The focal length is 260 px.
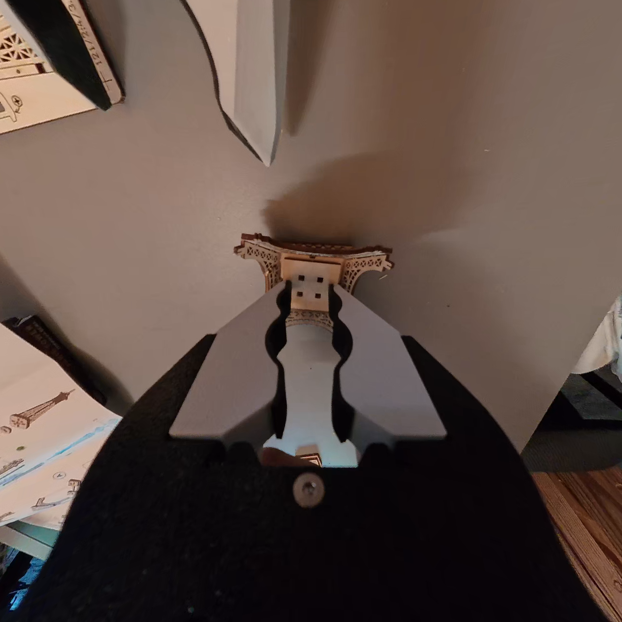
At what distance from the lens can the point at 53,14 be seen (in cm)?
8.1

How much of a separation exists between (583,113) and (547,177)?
0.03 metres

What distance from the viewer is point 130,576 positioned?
0.04 meters

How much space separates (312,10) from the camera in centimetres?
9.9

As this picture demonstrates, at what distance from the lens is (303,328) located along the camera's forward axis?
185mm

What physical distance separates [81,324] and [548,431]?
47.9 cm

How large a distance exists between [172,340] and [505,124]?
22.9 cm

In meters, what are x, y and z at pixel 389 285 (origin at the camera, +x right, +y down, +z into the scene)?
(0.050, -0.016, 0.167)

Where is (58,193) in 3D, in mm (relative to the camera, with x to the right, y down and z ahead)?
(-130, -61, 135)

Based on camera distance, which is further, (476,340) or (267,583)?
(476,340)

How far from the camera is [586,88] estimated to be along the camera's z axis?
11.2cm

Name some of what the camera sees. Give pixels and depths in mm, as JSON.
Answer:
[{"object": "grey table", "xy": [134, 218], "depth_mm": 142}]

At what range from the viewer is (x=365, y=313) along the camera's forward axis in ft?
0.35

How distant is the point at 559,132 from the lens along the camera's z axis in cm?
12.1

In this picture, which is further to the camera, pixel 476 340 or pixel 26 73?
pixel 476 340

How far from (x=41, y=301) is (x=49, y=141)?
0.10 metres

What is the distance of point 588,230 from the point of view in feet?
0.48

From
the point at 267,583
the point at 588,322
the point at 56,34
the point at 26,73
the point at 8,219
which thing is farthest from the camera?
the point at 588,322
